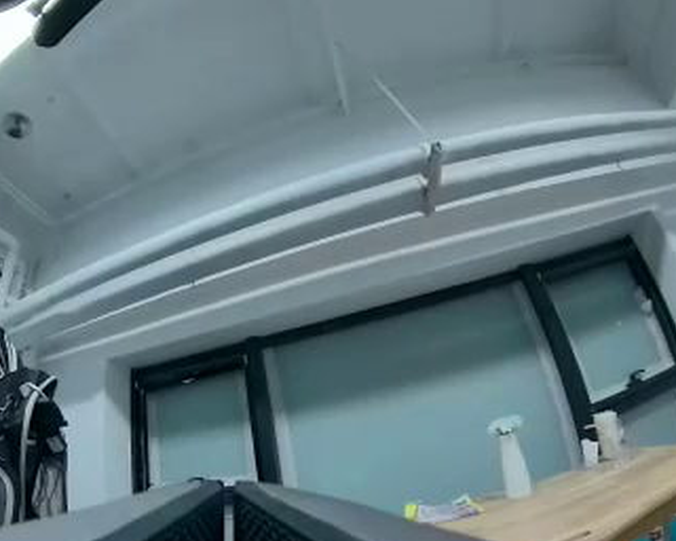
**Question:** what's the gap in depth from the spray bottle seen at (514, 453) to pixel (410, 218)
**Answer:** 61 cm.

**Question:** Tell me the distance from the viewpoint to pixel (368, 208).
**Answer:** 146 cm.

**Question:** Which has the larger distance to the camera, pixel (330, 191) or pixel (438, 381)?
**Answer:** Pixel (438, 381).

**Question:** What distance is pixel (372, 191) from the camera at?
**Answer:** 146 cm.

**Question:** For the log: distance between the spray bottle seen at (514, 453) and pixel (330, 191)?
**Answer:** 119 cm.

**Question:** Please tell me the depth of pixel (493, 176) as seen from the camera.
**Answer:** 149 cm.

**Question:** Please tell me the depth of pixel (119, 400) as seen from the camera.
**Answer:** 152 cm.

